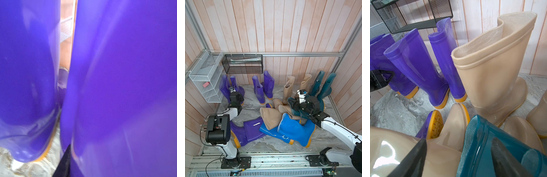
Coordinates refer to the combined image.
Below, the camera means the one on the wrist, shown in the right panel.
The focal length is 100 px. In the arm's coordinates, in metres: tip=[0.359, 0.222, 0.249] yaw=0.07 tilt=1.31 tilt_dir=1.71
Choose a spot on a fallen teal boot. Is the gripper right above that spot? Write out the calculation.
Fallen teal boot: at (484, 137)
Where the gripper would land: (470, 159)
Error right in the picture: about 0.022 m
Error up in the picture: about 0.020 m
Picture right, in the arm's axes = (cos(yaw), sin(yaw)) = (cos(0.07), sin(0.07)) = (0.998, 0.070)
Picture up, in the arm's axes = (-sin(yaw), cos(yaw)) = (-0.070, 0.998)
Move = error right * picture right + error up * picture up = 0.022 * (0.998, 0.070) + 0.020 * (-0.070, 0.998) = (0.021, 0.022) m
New position = tip + move = (0.359, 0.222) + (0.021, 0.022) = (0.380, 0.244) m
Length of the move = sqrt(0.021^2 + 0.022^2) = 0.030 m
Lined up (within 0.02 m)? 0.030 >= 0.02, so no
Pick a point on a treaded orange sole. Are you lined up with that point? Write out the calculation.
Treaded orange sole: at (434, 124)
Where the gripper would land: (470, 159)
Error right in the picture: about -0.125 m
Error up in the picture: about 0.120 m
Picture right, in the arm's axes = (cos(yaw), sin(yaw)) = (cos(0.07), sin(0.07)) = (0.998, 0.070)
Picture up, in the arm's axes = (-sin(yaw), cos(yaw)) = (-0.070, 0.998)
Move = error right * picture right + error up * picture up = -0.125 * (0.998, 0.070) + 0.120 * (-0.070, 0.998) = (-0.133, 0.111) m
New position = tip + move = (0.359, 0.222) + (-0.133, 0.111) = (0.226, 0.333) m
Length of the move = sqrt((-0.133)^2 + 0.111^2) = 0.173 m
Lined up (within 0.02 m)? 0.173 >= 0.02, so no
